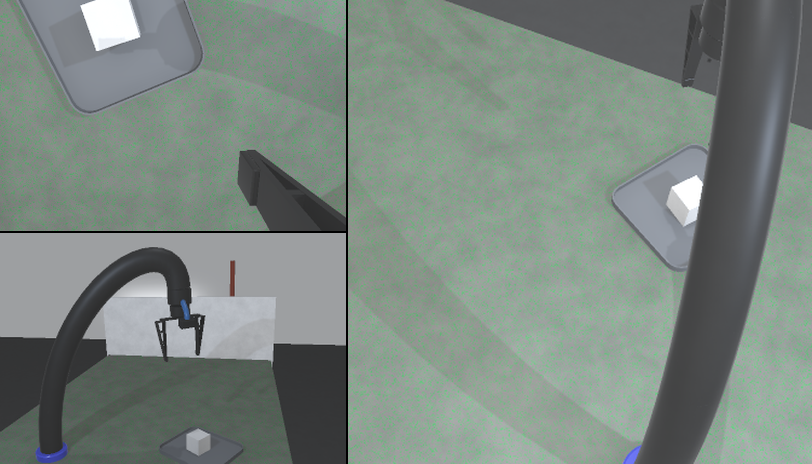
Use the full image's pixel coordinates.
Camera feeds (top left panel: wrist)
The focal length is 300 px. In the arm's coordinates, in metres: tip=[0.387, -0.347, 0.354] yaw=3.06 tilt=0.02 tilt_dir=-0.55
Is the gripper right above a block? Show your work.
Block: at (111, 20)
Spot straight below the gripper: (135, 59)
Error right in the picture ~ -0.022 m
Error up in the picture ~ 0.049 m
Picture right, in the arm's axes = (cos(yaw), sin(yaw)) = (cos(3.06), sin(3.06)) = (-0.997, 0.082)
Picture up, in the arm's axes = (-sin(yaw), cos(yaw)) = (-0.082, -0.997)
Move = error right * picture right + error up * picture up = -0.022 * (-0.997, 0.082) + 0.049 * (-0.082, -0.997) = (0.018, -0.051) m
Target = tip + move = (0.387, -0.347) + (0.018, -0.051) = (0.405, -0.398) m
Distance to move = sqrt(0.018**2 + (-0.051)**2) = 0.054 m
Lined up (within 0.02 m)? 0.054 >= 0.02, so no
